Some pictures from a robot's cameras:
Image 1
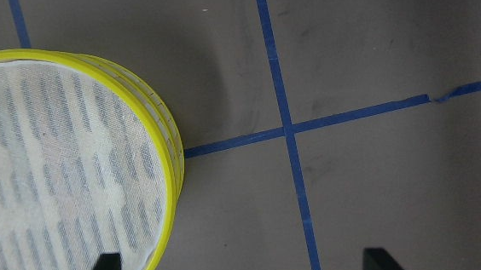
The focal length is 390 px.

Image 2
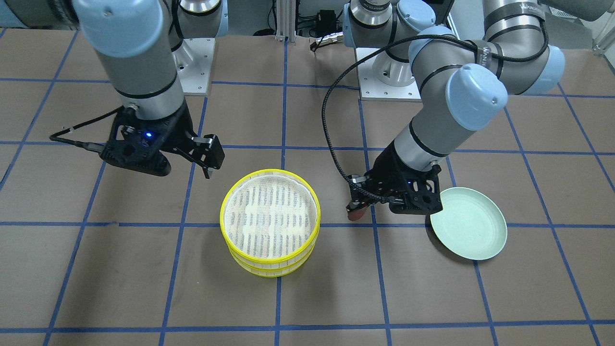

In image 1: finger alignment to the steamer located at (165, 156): left by 0.045 m / up by 0.014 m
